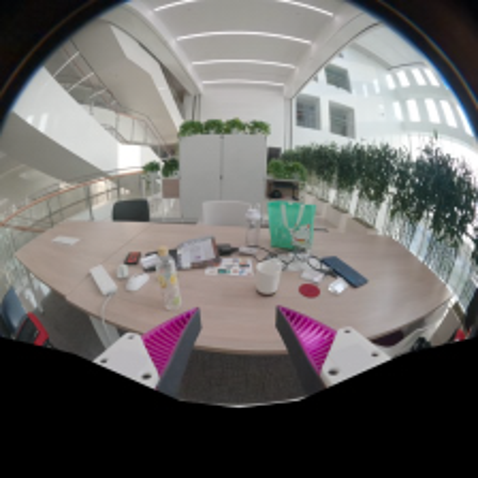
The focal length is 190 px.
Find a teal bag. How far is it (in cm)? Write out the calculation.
Position in the image: (293, 222)
Endpoints: (269, 226), (312, 226)
Apparent size = 312 - 269 = 43 px
Physical size ~ 23.9 cm
Distance from the camera = focal length * physical size / apparent size = 190 * 23.9 / 43 = 105.6 cm
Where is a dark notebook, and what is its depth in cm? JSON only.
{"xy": [342, 272], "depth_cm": 78.7}
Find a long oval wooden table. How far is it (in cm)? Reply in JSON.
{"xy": [214, 312], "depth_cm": 58.4}
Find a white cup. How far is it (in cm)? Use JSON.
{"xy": [267, 276], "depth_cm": 63.3}
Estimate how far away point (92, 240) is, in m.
1.073
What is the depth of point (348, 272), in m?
0.784
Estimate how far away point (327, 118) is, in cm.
581.9
